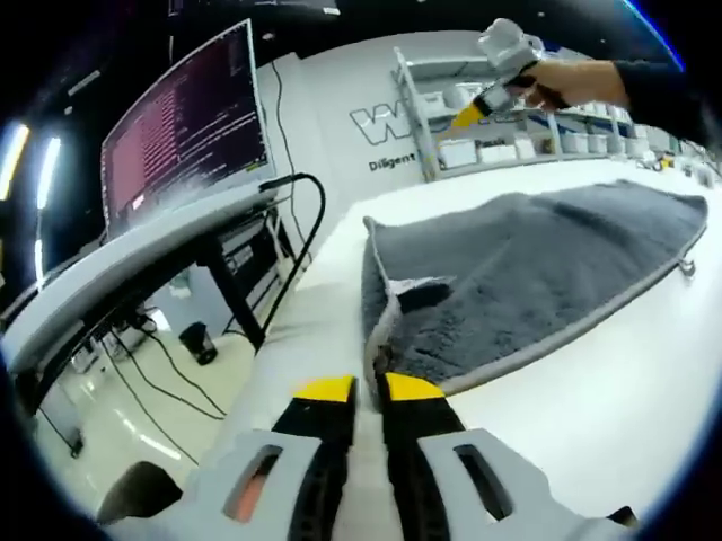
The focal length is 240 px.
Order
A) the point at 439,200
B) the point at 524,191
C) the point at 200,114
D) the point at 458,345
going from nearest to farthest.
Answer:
the point at 458,345 → the point at 200,114 → the point at 524,191 → the point at 439,200

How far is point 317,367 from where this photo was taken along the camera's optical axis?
0.150 meters

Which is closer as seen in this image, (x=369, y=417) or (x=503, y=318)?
(x=369, y=417)

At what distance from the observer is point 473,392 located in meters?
0.098

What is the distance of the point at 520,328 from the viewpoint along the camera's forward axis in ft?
0.398

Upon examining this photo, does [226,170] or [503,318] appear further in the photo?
[226,170]

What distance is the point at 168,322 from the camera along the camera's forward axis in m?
1.694

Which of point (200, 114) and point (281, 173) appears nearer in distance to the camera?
point (200, 114)

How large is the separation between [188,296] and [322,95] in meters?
2.456

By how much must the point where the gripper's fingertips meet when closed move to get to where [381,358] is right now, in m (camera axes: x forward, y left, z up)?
(0.003, -0.012, 0.001)

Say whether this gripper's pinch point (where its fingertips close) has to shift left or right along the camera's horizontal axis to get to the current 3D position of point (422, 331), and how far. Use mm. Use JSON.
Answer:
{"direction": "right", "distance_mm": 39}

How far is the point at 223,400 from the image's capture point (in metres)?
1.154

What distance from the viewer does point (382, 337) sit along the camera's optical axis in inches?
5.22

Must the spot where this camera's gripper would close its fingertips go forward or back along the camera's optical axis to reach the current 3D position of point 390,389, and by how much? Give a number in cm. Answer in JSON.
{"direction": "back", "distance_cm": 3.2}

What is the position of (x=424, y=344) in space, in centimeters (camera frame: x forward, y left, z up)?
(13.7, -3.6, -4.5)

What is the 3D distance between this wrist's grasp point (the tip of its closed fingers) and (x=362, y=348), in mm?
32

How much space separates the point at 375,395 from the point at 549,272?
0.555 feet

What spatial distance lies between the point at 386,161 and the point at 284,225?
4.330 feet

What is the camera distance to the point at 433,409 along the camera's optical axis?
0.249 ft

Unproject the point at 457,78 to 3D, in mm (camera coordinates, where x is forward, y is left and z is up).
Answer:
(1957, -1067, 2220)

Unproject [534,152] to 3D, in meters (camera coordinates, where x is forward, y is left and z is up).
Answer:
(1.955, -1.896, 1.316)

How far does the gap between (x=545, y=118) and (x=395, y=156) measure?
7.383 ft

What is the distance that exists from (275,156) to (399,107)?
57.56 inches

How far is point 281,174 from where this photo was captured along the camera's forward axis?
7.561ft

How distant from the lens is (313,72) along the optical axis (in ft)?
6.619

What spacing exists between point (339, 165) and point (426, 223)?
2370mm

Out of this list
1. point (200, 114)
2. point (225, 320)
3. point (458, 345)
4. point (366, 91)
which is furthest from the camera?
point (366, 91)
